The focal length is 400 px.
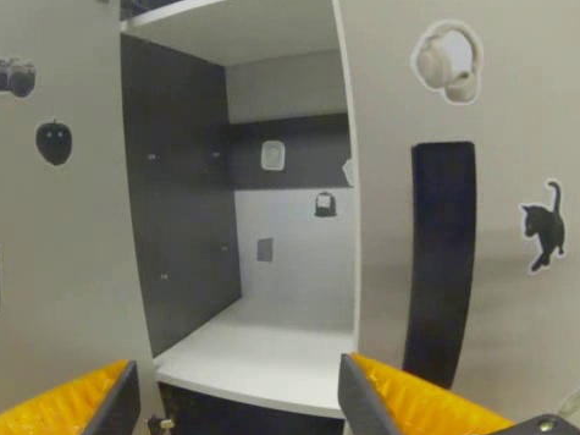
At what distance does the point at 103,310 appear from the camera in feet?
1.106

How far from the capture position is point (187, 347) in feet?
1.538

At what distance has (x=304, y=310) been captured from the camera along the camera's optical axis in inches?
23.75

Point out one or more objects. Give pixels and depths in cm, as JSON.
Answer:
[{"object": "bare shelf", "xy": [261, 358], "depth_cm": 45.2}]

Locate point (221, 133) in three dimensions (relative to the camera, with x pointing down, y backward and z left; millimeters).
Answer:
(-150, -593, 106)

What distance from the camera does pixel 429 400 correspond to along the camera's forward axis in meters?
0.112

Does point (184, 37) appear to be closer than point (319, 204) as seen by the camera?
Yes

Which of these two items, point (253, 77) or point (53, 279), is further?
point (253, 77)

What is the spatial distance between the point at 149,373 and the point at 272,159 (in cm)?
41.2

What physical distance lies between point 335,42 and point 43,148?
0.400m

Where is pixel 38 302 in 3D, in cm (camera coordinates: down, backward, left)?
(8.3, -26.4, 20.3)

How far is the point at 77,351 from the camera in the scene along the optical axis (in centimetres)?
30.1

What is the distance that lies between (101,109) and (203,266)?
298 millimetres

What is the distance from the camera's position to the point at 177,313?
1.553 ft

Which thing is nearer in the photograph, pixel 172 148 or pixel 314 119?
pixel 172 148

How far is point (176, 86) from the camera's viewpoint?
1.511ft

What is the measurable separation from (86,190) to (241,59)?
13.83 inches

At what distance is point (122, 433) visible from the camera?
11.0 centimetres
